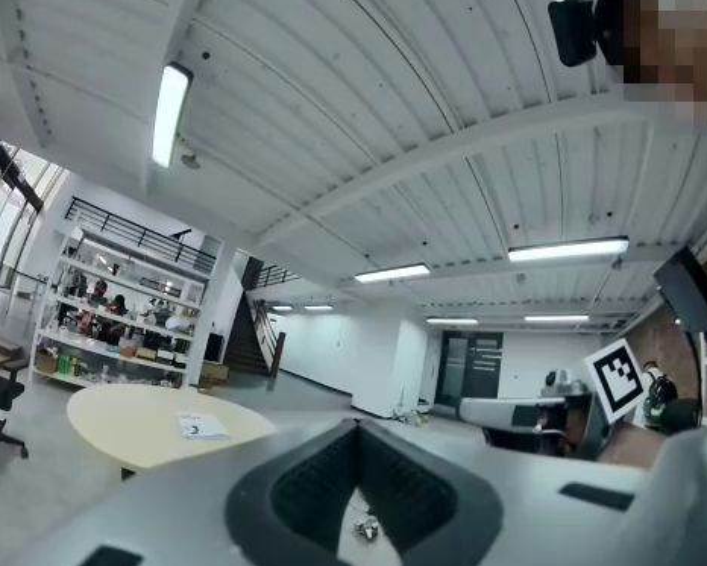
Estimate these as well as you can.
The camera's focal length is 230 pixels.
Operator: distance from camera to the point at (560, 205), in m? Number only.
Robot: 1.74
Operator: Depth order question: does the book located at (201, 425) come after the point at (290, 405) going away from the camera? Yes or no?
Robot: no
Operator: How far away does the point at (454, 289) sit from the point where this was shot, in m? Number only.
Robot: 4.29
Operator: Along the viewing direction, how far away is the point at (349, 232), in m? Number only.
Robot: 3.23
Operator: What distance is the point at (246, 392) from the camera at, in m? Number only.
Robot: 3.63
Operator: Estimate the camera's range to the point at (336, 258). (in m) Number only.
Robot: 4.11
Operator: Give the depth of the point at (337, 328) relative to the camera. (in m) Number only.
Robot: 6.24
